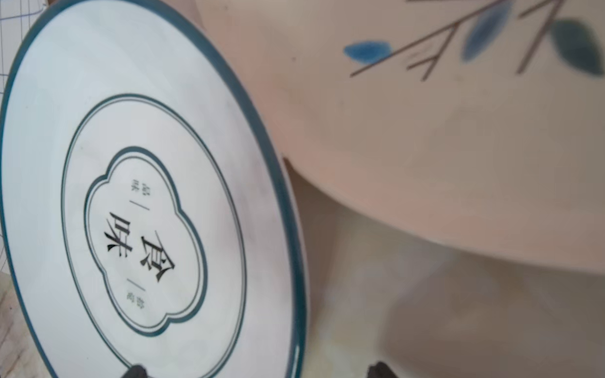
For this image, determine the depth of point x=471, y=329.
Approximately 0.098 m
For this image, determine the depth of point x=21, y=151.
Approximately 0.165 m
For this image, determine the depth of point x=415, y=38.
Approximately 0.093 m
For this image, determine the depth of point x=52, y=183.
Approximately 0.171 m
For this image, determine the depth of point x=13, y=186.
Approximately 0.171 m
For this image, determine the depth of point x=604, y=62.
Approximately 0.077 m
